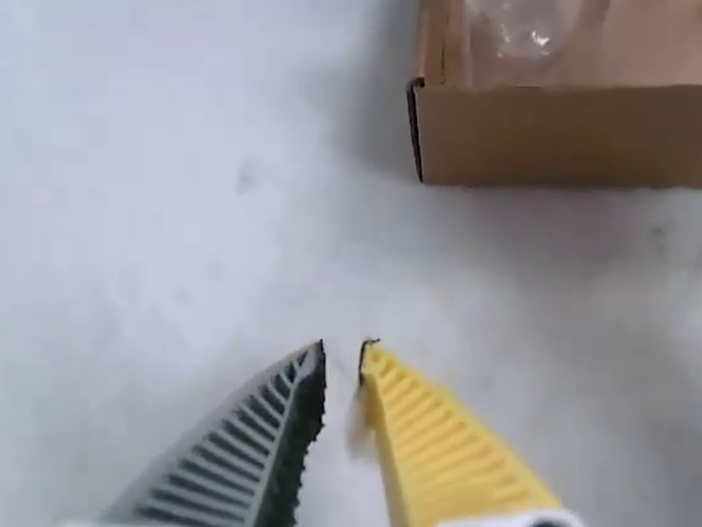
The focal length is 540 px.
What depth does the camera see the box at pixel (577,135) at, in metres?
It's roughly 0.172 metres from the lens.
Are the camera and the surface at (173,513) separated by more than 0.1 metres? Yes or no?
no
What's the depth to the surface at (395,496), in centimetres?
Close to 9.6 centimetres.
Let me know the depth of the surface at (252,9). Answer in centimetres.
That's 28.3 centimetres.
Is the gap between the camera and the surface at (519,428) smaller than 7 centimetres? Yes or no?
no
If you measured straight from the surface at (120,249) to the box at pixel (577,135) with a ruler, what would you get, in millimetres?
I'd say 172 millimetres.
